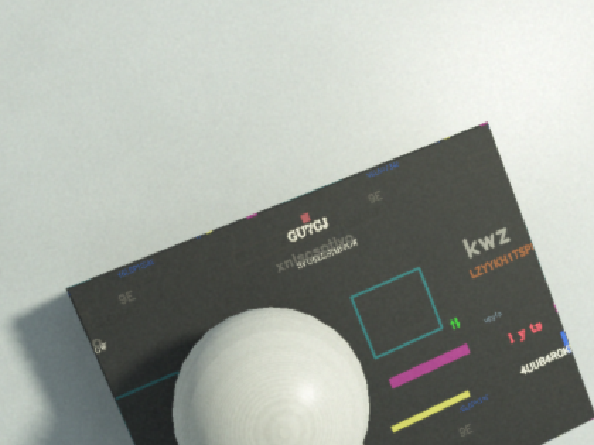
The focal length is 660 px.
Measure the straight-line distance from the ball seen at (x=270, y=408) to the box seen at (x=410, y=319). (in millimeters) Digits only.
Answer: 80
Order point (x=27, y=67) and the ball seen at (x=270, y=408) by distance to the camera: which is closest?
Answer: ball seen at (x=270, y=408)
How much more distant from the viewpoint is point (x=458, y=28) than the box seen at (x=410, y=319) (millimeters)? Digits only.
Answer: 44
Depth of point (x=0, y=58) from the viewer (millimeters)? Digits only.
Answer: 243
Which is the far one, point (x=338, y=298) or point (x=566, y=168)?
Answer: point (x=566, y=168)
